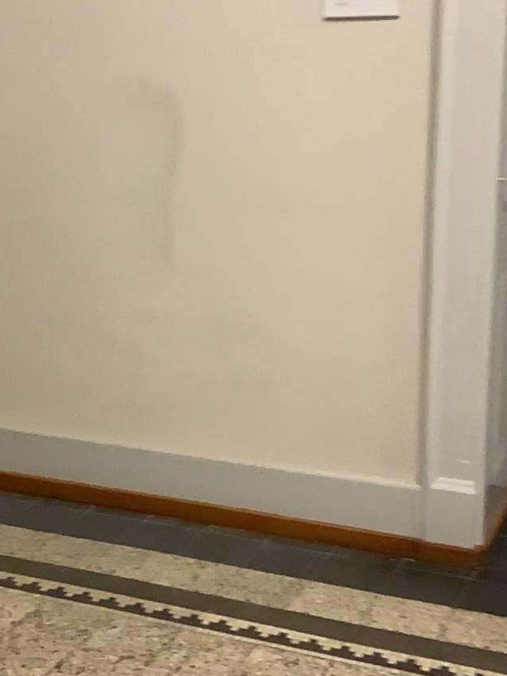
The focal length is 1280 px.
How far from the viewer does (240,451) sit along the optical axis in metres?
3.97

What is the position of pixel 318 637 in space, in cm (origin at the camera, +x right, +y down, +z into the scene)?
(16, 75, 327)

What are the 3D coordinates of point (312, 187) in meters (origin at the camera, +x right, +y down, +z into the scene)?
(0.17, -0.43, 3.70)

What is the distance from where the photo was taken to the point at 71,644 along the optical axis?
3.21m

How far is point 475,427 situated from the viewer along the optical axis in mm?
3700

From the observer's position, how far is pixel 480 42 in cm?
344

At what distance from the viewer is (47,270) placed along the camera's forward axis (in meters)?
4.08

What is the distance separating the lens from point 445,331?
143 inches

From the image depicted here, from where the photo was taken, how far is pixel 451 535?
12.2 ft

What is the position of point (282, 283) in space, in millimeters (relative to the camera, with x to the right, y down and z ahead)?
(85, -162, 3800)

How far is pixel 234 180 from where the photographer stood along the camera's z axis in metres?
3.78

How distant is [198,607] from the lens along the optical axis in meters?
3.43
